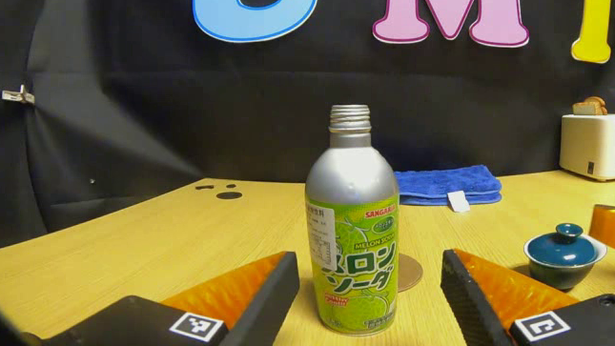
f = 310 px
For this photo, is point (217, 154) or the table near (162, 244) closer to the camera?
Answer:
The table near (162, 244).
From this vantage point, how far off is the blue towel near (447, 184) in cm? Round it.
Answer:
52 centimetres.
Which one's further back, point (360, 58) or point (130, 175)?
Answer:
Point (130, 175).
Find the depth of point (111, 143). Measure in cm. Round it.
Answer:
66 centimetres.
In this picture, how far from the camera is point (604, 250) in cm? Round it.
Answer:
17 centimetres.
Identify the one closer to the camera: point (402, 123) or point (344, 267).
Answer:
Point (344, 267).
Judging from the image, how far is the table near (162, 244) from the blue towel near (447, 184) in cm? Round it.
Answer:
49 centimetres.
